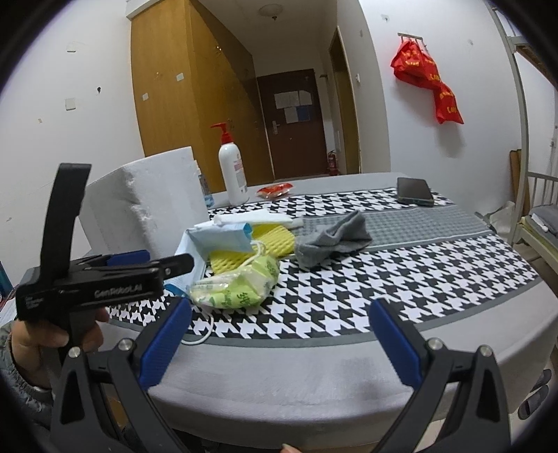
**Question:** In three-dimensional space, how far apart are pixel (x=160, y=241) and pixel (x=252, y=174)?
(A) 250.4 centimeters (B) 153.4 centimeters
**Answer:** A

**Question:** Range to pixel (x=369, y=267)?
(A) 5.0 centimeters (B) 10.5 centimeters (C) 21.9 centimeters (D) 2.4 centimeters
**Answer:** C

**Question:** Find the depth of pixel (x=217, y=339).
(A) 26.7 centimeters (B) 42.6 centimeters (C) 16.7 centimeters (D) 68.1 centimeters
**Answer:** C

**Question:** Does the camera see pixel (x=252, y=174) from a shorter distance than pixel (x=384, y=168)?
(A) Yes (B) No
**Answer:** B

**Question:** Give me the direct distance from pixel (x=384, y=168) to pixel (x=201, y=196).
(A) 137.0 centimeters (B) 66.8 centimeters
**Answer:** A

